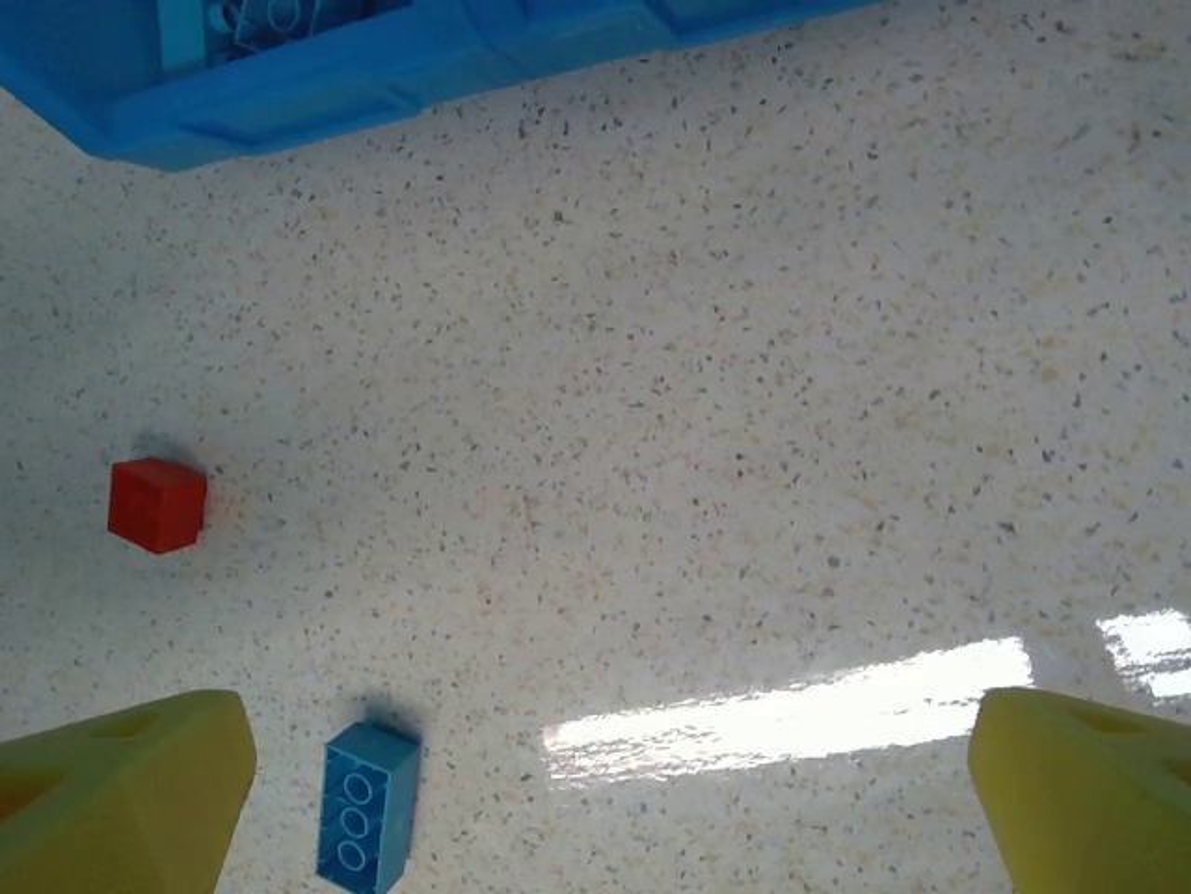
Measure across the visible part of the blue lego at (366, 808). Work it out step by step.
Real span ≈ 3.7 cm
Endpoints: (322, 805), (411, 812)
Span in pixels = √((411 − 322)² + (812 − 805)²) = 89 px
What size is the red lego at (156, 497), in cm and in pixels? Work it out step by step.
Real span ≈ 4.0 cm
Endpoints: (150, 549), (162, 458)
Span in pixels = √((162 − 150)² + (549 − 458)²) = 92 px
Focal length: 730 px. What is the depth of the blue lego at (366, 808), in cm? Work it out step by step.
Depth = focal length × real span ÷ span in pixels = 730 × 3.7 ÷ 89 = 30.3 cm
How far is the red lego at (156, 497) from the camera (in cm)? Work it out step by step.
Depth = focal length × real span ÷ span in pixels = 730 × 4.0 ÷ 92 = 31.7 cm
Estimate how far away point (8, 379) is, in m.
0.358
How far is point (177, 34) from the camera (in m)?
0.246
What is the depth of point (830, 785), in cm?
24.1
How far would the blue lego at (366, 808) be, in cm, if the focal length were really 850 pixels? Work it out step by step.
Depth = focal length × real span ÷ span in pixels = 850 × 3.7 ÷ 89 = 35.3 cm
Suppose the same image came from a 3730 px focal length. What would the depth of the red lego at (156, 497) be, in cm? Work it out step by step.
Depth = focal length × real span ÷ span in pixels = 3730 × 4.0 ÷ 92 = 162.2 cm
